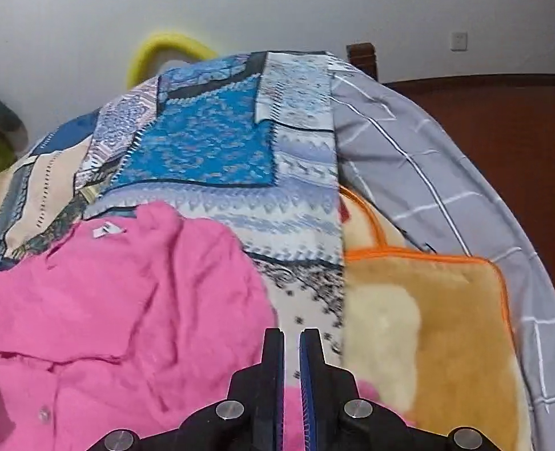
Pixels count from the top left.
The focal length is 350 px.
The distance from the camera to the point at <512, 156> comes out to 112 centimeters.
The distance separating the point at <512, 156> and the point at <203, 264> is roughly 130 centimeters.
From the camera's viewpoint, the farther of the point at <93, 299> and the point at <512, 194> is the point at <512, 194>.
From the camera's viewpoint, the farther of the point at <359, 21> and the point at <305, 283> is the point at <359, 21>.
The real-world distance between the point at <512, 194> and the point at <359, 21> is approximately 91 centimeters.
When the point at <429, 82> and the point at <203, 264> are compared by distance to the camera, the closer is the point at <203, 264>.
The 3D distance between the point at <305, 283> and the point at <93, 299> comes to 20 centimeters.
